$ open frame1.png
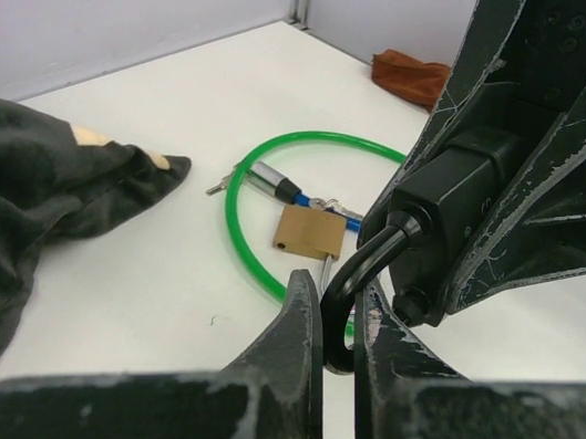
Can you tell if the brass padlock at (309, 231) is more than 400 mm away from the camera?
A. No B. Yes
B
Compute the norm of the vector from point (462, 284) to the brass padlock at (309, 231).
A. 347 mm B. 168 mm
A
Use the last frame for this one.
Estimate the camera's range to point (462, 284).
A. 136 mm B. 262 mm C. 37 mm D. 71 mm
A
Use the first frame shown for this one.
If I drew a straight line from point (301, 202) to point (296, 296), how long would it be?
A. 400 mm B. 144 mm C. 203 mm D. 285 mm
A
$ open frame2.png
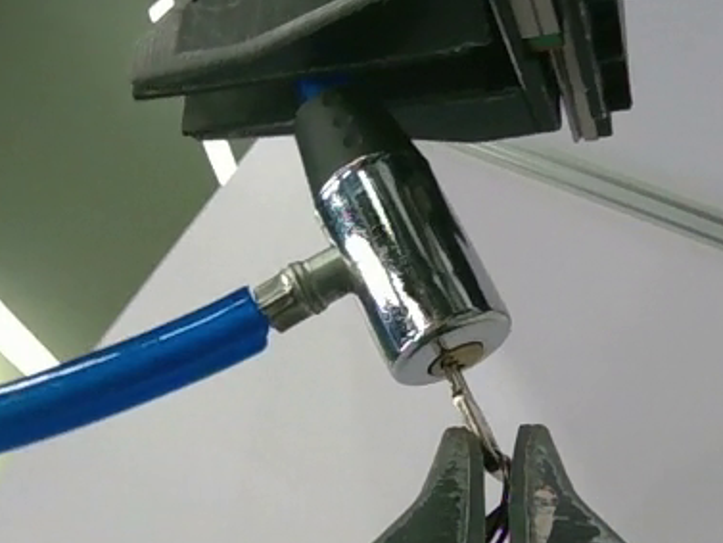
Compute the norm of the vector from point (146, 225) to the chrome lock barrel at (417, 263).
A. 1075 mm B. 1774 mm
A
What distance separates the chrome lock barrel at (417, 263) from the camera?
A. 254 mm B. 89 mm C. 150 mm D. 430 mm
C
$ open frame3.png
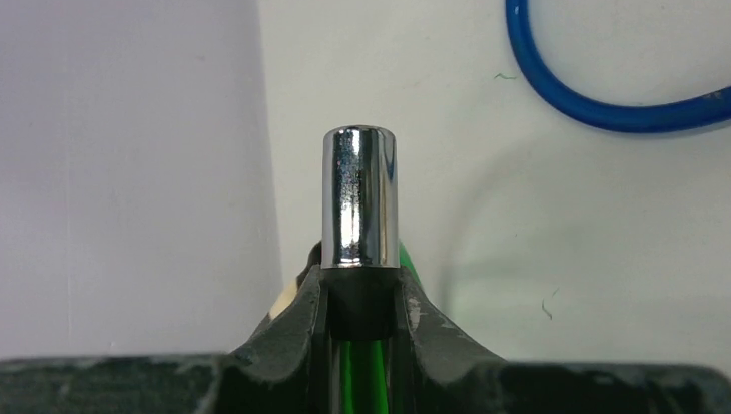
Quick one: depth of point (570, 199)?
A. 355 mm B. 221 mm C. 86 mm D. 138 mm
B
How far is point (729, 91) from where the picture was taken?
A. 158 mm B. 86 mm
A
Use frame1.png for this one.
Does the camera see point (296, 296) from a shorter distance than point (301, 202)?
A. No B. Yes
B
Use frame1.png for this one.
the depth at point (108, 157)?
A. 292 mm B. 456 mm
B
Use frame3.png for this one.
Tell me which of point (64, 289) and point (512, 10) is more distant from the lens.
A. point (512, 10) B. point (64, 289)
B
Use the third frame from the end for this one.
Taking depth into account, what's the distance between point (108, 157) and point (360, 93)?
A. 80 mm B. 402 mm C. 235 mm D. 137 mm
B
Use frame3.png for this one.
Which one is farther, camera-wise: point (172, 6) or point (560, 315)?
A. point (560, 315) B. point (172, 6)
B
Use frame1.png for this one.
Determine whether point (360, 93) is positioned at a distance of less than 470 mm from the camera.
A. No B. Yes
A
